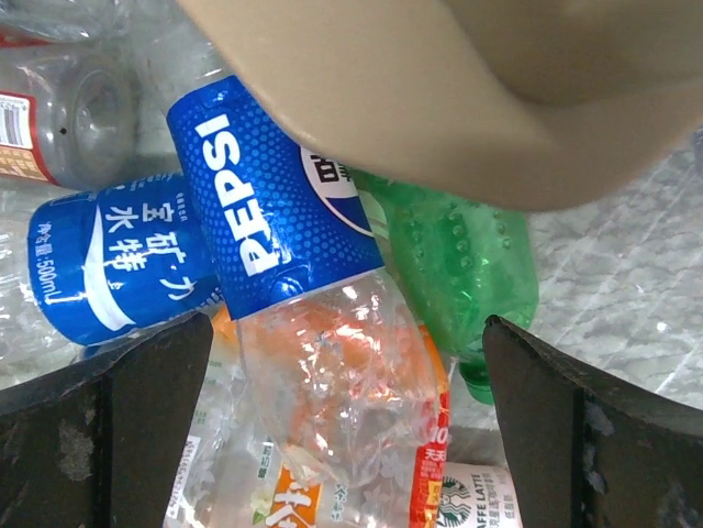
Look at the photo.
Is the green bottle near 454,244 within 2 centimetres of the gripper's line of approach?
no

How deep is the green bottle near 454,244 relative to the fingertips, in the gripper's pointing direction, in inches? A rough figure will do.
approx. 2 inches

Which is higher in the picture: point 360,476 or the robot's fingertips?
the robot's fingertips

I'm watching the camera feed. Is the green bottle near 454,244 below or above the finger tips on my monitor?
above

